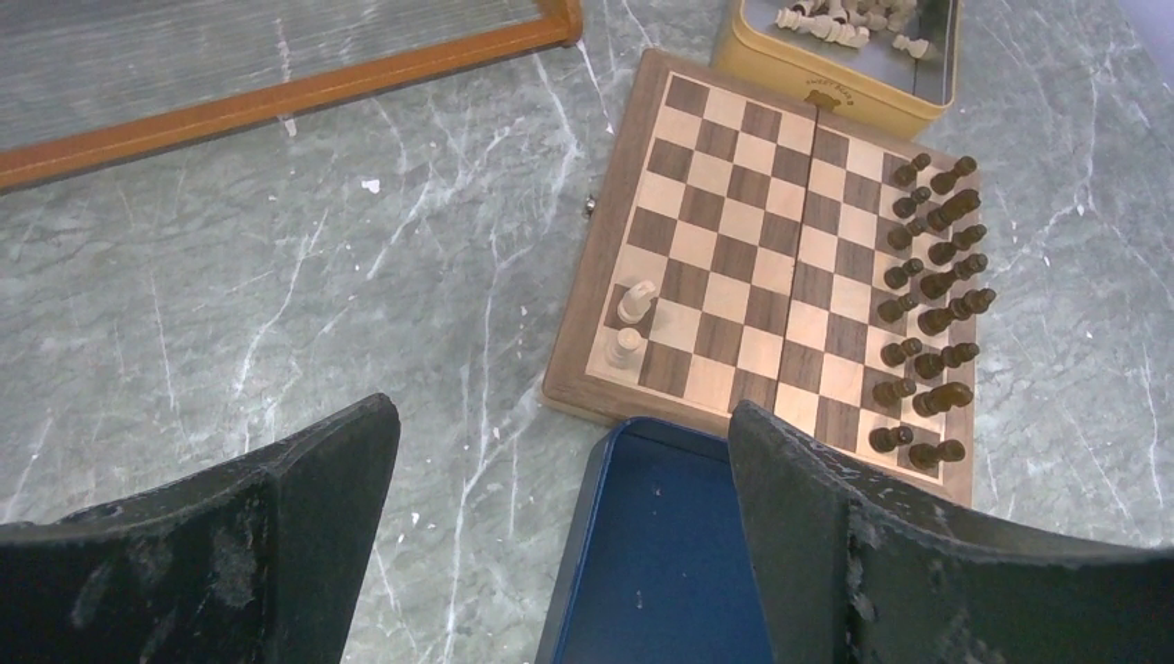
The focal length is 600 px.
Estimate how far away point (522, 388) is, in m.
0.380
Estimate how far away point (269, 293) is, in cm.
37.0
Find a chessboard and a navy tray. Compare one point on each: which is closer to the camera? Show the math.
Chessboard: at (735, 289), depth ≈ 40.2 cm
Navy tray: at (654, 601), depth ≈ 35.0 cm
Depths: 35.0 < 40.2
Closer to the camera: navy tray
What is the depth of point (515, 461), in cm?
36.5
